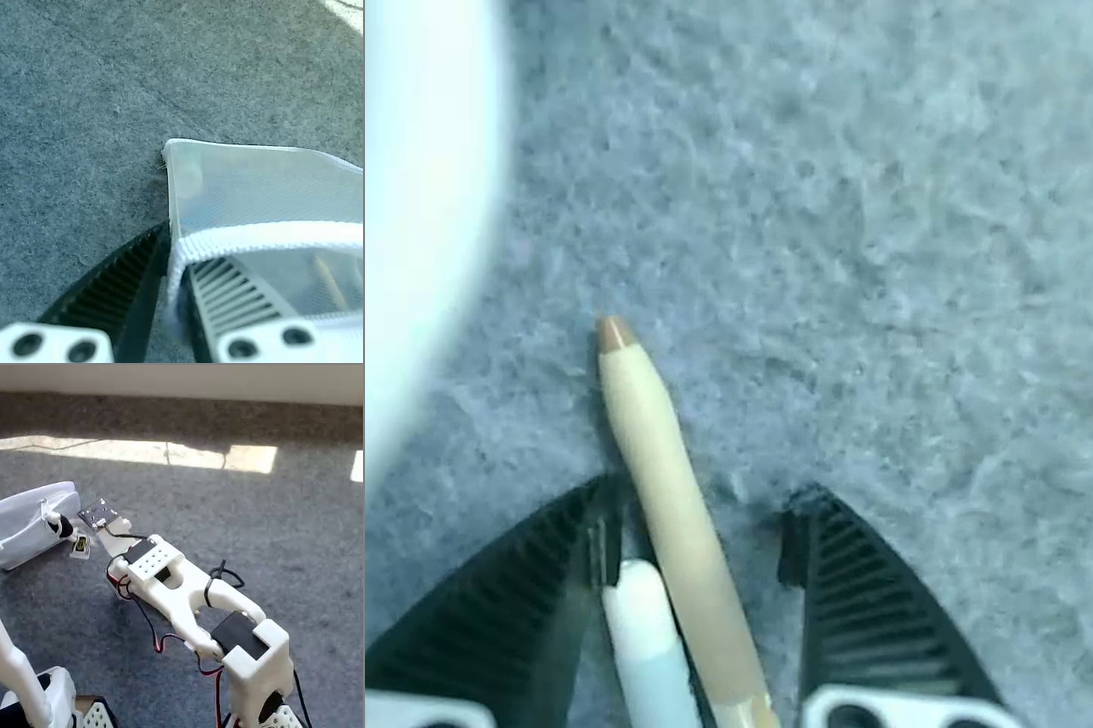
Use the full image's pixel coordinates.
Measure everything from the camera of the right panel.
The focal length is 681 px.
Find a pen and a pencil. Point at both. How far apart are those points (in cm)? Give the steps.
Pen: at (649, 645), depth ≈ 11.8 cm
Pencil: at (659, 440), depth ≈ 11.5 cm
Gap across the image ≈ 3.6 cm
Depth gap = 11.8 - 11.5 = 0.3 cm
Total distance = √(gap across the image² + depth gap²) = √(3.6² + 0.3²) = 3.6 cm
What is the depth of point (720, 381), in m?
0.120
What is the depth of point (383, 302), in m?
0.120
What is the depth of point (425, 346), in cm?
12.1
